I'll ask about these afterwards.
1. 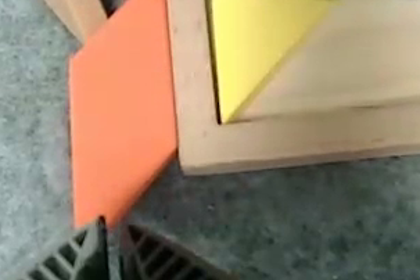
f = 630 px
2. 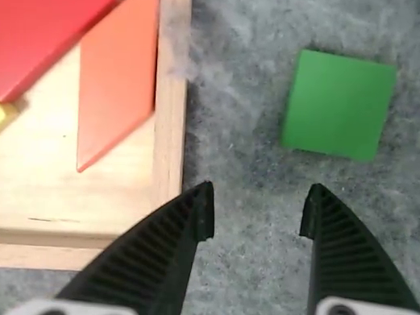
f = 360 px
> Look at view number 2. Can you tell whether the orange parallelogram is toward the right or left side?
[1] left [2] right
1
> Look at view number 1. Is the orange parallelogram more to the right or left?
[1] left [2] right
1
